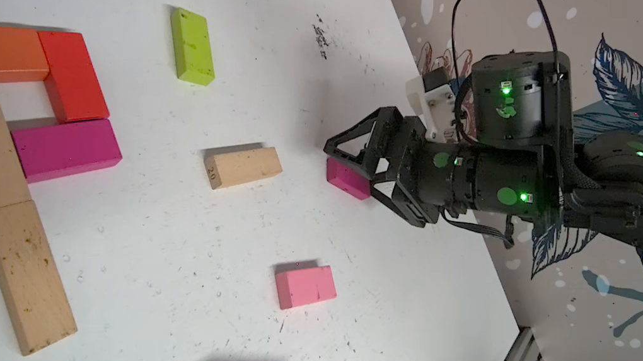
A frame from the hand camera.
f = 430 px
- Give your best guess for how wide the pink block located at <67, 148> is.
- Around 3.1 centimeters
- Report the point-to-point distance between the lime-green block located at <188, 24> and the pink block located at <67, 148>.
- Around 16.2 centimeters
- Of the lime-green block located at <188, 24> and the pink block located at <67, 148>, which one is farther from the camera?
- The lime-green block
